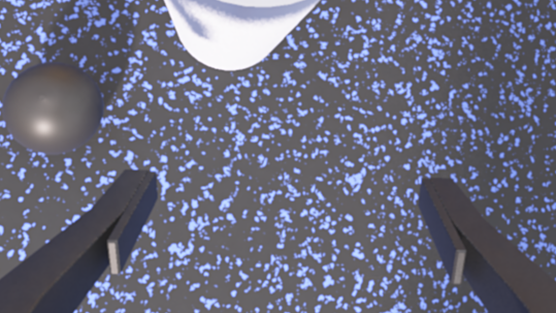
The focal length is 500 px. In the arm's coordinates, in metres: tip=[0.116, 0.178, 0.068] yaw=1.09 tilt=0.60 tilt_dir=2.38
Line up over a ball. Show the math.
Ball: at (53, 107)
Where the gripper would land, going straight down: (250, 197)
Gap right in the picture ~ -0.084 m
Gap up in the picture ~ 0.032 m
Picture right, in the arm's axes = (cos(yaw), sin(yaw)) = (cos(1.09), sin(1.09)) = (0.462, 0.887)
Picture up, in the arm's axes = (-sin(yaw), cos(yaw)) = (-0.887, 0.462)
Move = gap right * picture right + gap up * picture up = -0.084 * (0.462, 0.887) + 0.032 * (-0.887, 0.462) = (-0.067, -0.060) m
New position = tip + move = (0.116, 0.178) + (-0.067, -0.060) = (0.049, 0.118) m
Length of the move = sqrt((-0.067)**2 + (-0.060)**2) = 0.090 m
Lined up before moving (within 0.02 m)? 0.090 >= 0.02, so no
